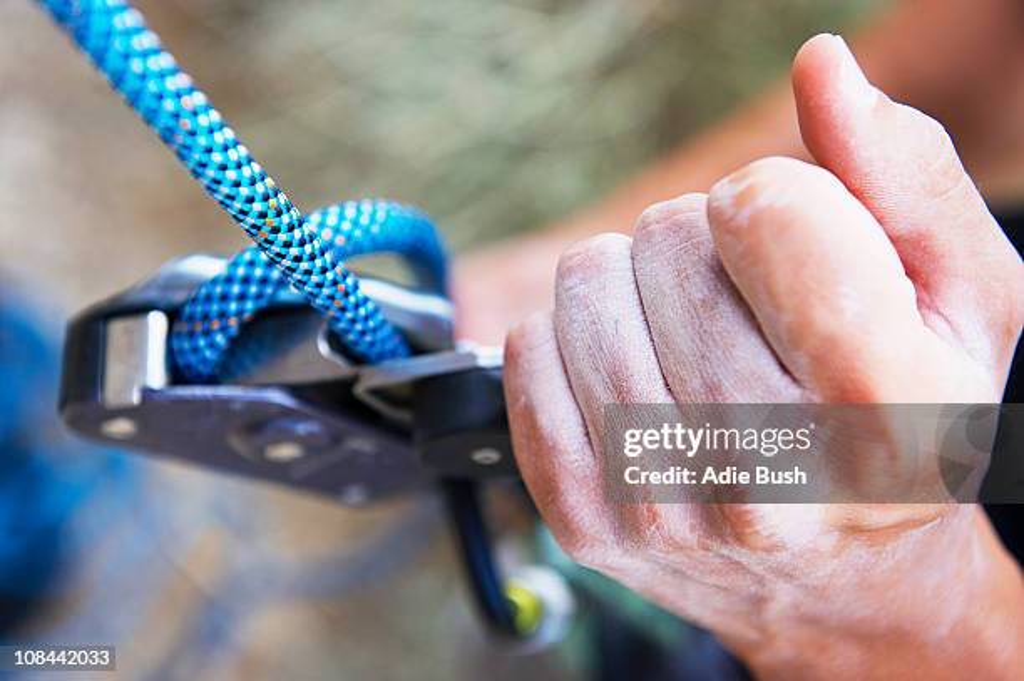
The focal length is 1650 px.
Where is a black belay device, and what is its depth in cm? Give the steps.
Location: (312, 412)
Endpoints: (71, 327), (563, 588)
Apparent span = sqrt((563 - 71)^2 + (588 - 327)^2) = 557 px
True span ≈ 12.5 cm
Depth = focal length * true span / apparent span = 1650 * 12.5 / 557 = 37.0 cm
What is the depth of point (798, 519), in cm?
30.4
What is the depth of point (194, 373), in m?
0.362
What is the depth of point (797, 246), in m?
0.286
